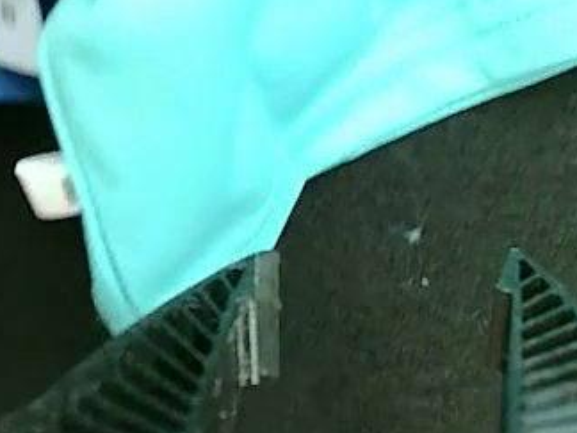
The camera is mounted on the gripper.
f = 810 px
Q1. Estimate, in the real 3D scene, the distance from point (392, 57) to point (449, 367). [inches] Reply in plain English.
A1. A straight line from point (392, 57) to point (449, 367) would be 3.3 inches long.

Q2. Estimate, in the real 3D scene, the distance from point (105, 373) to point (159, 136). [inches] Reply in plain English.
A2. A straight line from point (105, 373) to point (159, 136) would be 2.3 inches long.

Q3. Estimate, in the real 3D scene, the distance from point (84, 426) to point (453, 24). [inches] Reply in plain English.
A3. A straight line from point (84, 426) to point (453, 24) would be 4.3 inches long.

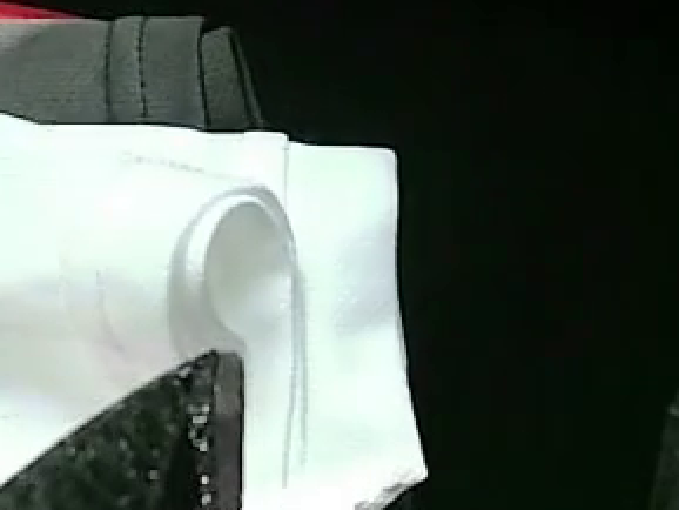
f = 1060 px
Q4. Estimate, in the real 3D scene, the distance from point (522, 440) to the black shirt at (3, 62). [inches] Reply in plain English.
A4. A straight line from point (522, 440) to the black shirt at (3, 62) would be 6.5 inches long.

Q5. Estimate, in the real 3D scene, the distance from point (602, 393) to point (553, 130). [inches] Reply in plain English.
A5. A straight line from point (602, 393) to point (553, 130) would be 2.9 inches long.

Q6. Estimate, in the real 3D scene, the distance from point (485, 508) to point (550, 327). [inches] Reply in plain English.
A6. A straight line from point (485, 508) to point (550, 327) would be 2.0 inches long.

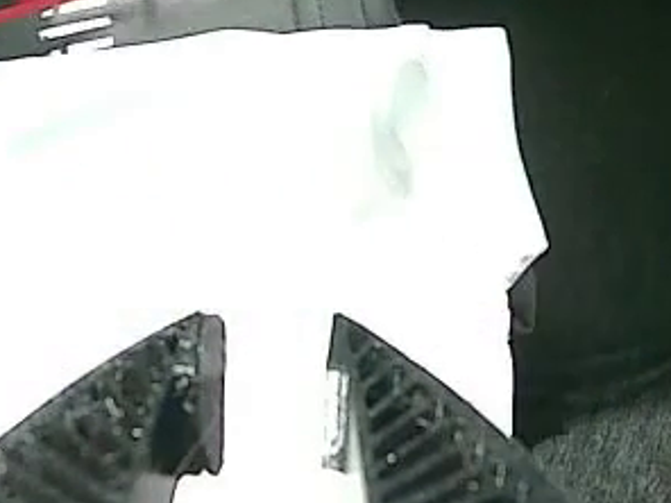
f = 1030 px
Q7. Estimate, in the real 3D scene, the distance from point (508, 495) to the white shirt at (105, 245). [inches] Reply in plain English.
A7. A straight line from point (508, 495) to the white shirt at (105, 245) would be 6.5 inches long.

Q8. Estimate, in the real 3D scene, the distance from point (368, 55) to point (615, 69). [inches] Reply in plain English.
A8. A straight line from point (368, 55) to point (615, 69) would be 5.5 inches long.

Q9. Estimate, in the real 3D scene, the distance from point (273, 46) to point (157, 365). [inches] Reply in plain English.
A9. A straight line from point (273, 46) to point (157, 365) would be 5.5 inches long.

